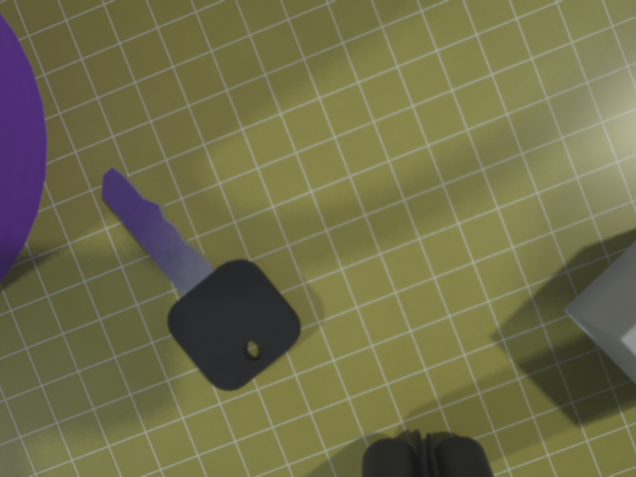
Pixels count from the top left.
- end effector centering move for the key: Left: 42 millimetres; up: 32 millimetres.
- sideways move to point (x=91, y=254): Left: 68 millimetres.
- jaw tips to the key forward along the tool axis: 7 millimetres.
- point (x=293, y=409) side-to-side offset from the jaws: Left: 26 millimetres.
